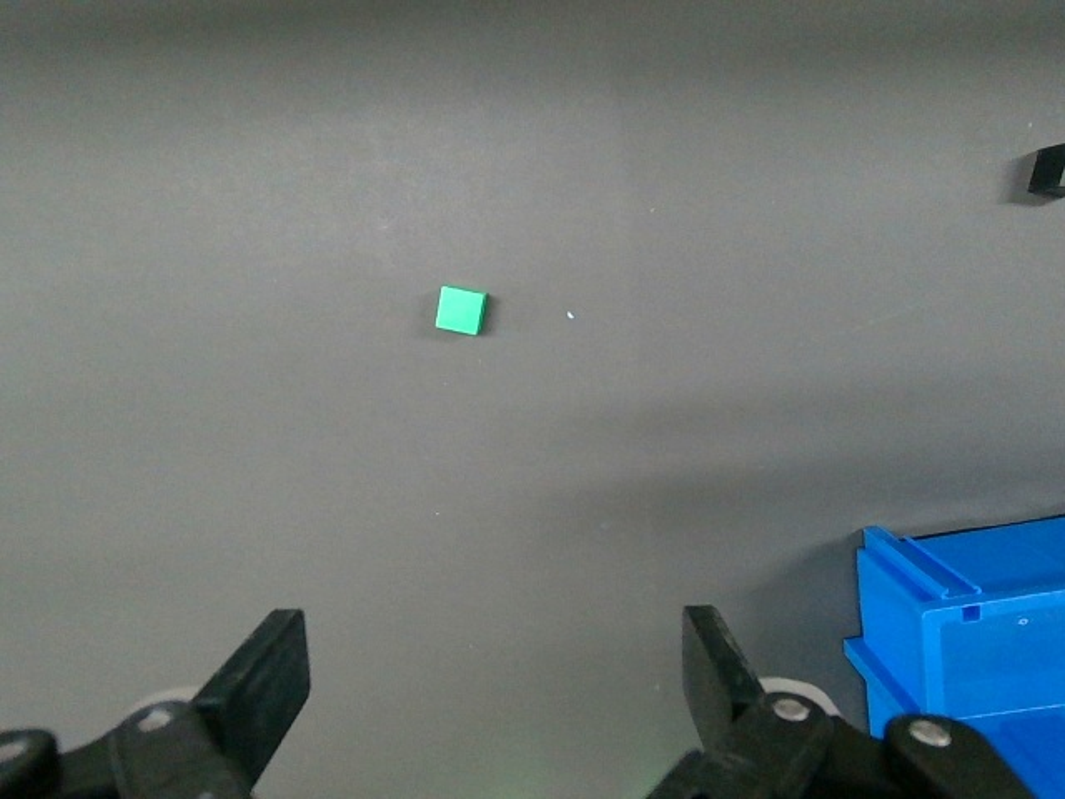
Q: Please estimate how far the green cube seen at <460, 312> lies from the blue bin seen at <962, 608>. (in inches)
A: Best guess: 17.7 in.
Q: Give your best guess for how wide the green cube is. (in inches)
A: Looks like 1.6 in.
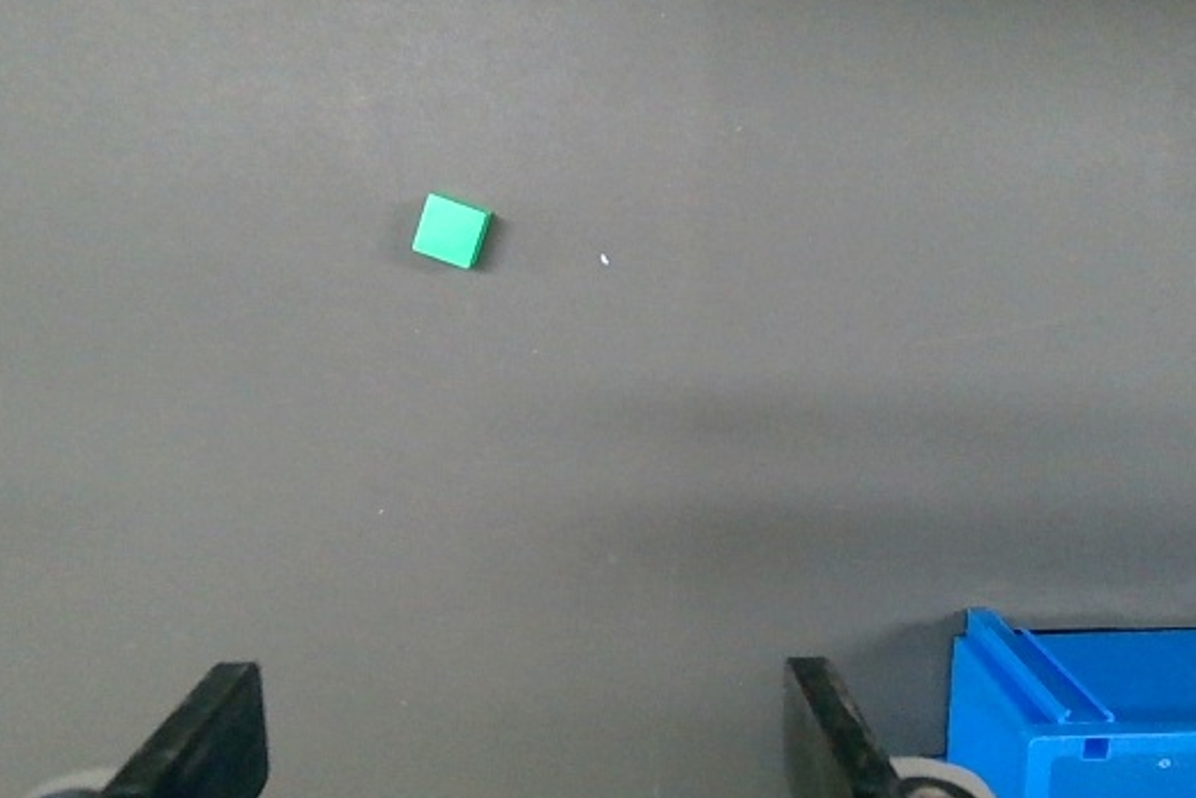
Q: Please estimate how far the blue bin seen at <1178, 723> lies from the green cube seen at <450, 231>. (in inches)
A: Best guess: 19.5 in.
